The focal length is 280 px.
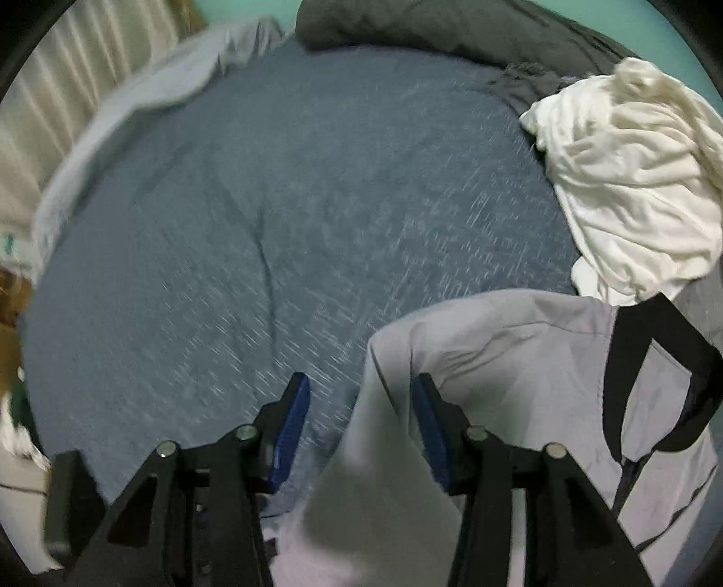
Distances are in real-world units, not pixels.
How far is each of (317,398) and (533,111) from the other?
0.42 meters

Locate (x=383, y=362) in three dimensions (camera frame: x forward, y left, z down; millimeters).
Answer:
(149, -13, 30)

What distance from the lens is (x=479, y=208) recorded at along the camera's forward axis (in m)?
0.23

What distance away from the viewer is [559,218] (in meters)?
0.22

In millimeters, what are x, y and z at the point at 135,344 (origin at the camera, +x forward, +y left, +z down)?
(230, 247, 40)

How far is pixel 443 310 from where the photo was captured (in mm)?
160

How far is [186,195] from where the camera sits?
31.0 centimetres

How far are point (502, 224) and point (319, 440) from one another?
0.24 meters

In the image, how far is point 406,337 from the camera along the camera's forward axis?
15.2cm

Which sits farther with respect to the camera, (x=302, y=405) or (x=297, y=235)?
(x=297, y=235)

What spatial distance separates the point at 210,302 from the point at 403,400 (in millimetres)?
195

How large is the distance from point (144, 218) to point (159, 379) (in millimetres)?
266

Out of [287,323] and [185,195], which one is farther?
[185,195]

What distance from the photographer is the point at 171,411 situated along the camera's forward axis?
19.6 cm

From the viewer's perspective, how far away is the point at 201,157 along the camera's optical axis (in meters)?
0.34

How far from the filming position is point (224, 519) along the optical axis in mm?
42

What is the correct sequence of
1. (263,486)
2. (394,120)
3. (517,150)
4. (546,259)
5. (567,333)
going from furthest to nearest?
(394,120), (517,150), (546,259), (567,333), (263,486)
